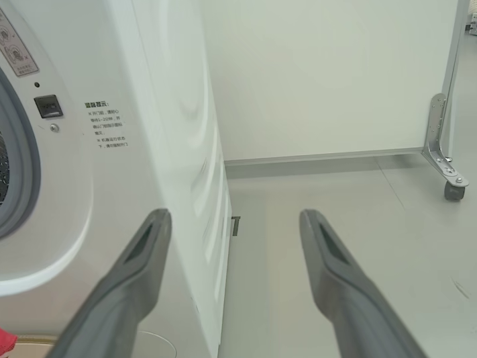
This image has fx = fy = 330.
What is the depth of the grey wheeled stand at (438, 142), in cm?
85.4
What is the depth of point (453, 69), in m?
0.79
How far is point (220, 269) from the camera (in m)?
0.62
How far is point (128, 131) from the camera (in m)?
0.30
